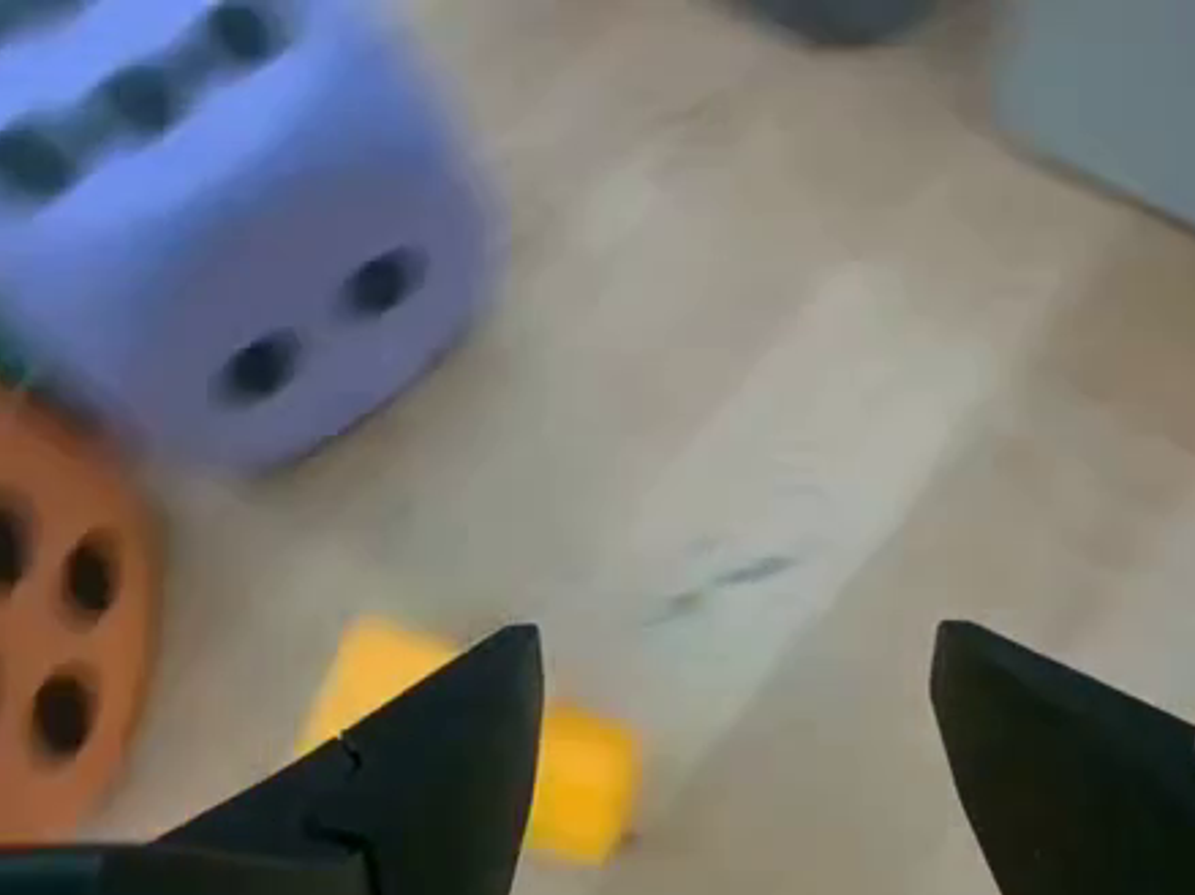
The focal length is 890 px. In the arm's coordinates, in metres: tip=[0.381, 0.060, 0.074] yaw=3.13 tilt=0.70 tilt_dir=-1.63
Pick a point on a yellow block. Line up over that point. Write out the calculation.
Yellow block: pixel (583, 784)
Spot straight below the gripper: (683, 719)
Error right in the picture ≈ -0.021 m
Error up in the picture ≈ -0.013 m
Picture right, in the arm's axes = (cos(yaw), sin(yaw)) = (cos(3.13), sin(3.13)) = (-1.000, 0.012)
Picture up, in the arm's axes = (-sin(yaw), cos(yaw)) = (-0.012, -1.000)
Move = error right * picture right + error up * picture up = -0.021 * (-1.000, 0.012) + (-0.013) * (-0.012, -1.000) = (0.021, 0.013) m
Goal = tip + move = (0.381, 0.060) + (0.021, 0.013) = (0.402, 0.073) m
Length of the move = sqrt(0.021^2 + 0.013^2) = 0.025 m
Lined up already (within 0.02 m)? 0.025 >= 0.02, so no
